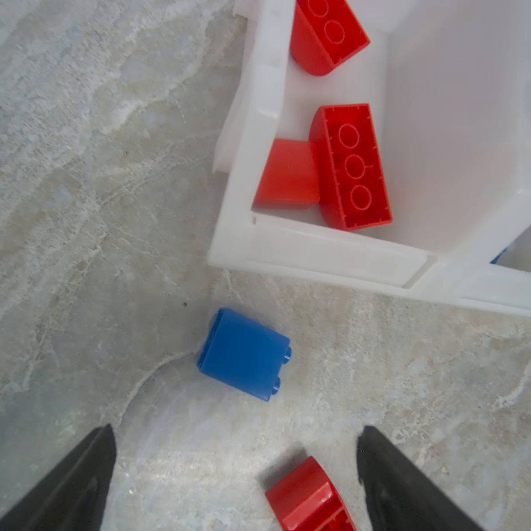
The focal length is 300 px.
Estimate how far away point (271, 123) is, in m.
0.093
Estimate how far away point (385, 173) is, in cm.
18.9
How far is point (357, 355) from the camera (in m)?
0.179
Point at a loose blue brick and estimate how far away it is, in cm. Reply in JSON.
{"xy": [242, 354], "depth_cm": 14.5}
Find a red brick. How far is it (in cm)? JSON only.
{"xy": [307, 499], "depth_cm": 14.5}
